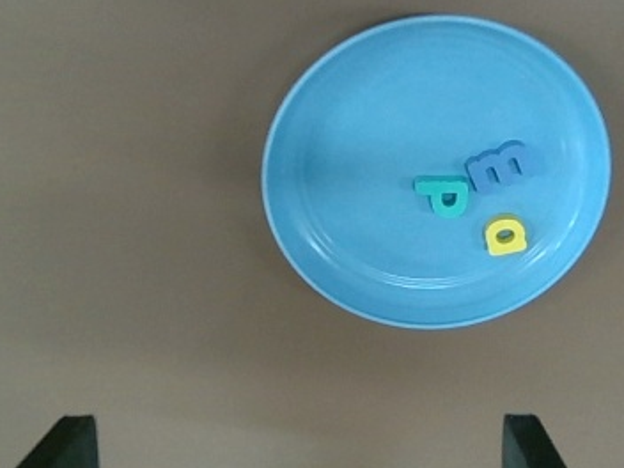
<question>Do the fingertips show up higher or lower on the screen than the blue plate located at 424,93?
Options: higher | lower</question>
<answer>lower</answer>
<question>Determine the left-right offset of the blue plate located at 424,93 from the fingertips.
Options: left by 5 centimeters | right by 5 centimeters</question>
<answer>right by 5 centimeters</answer>
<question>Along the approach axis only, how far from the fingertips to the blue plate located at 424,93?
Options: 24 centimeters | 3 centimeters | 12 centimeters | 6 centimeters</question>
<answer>24 centimeters</answer>
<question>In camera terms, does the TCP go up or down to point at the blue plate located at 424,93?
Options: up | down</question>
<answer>up</answer>
